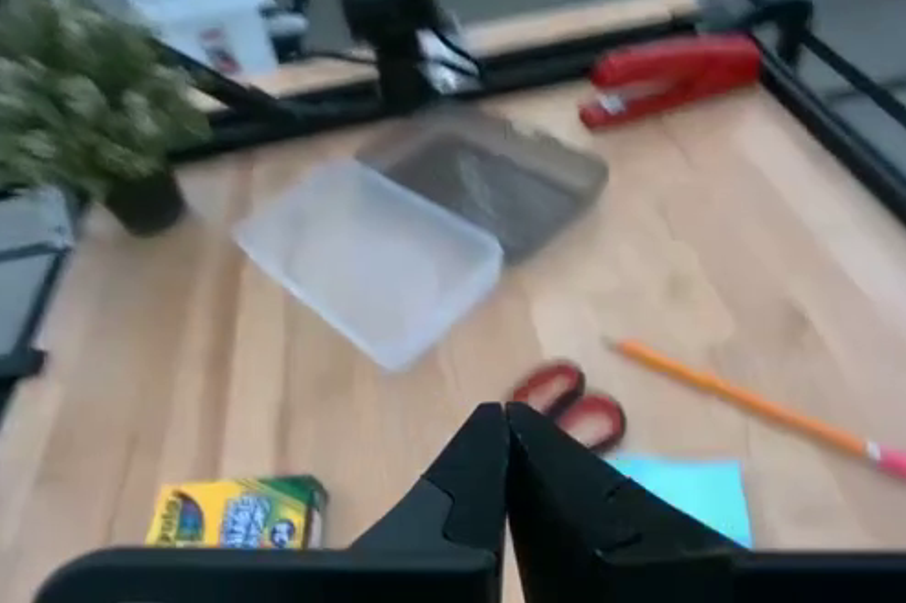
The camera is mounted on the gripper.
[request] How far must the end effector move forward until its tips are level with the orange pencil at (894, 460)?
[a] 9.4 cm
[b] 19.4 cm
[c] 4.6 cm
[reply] b
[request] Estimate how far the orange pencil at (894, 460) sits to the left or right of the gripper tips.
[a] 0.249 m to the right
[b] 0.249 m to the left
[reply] a
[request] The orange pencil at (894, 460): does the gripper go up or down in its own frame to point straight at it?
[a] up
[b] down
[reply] b
